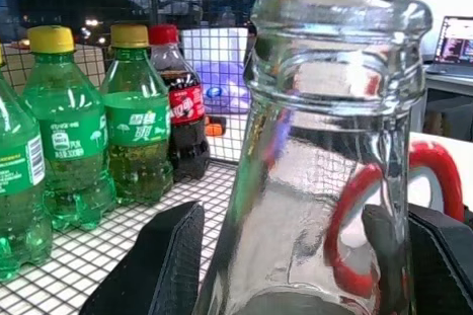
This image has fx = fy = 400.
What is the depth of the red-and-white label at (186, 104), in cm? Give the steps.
Actual size: about 3.1 cm
Opposite edges: (183, 89), (189, 120)
Apparent size = sqrt((189 - 183)^2 + (120 - 89)^2) = 32 px
Distance = focal length * actual size / apparent size = 400 * 3.1 / 32 = 38.8 cm
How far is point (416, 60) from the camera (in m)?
0.075
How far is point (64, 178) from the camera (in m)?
0.316
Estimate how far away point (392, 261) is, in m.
0.076
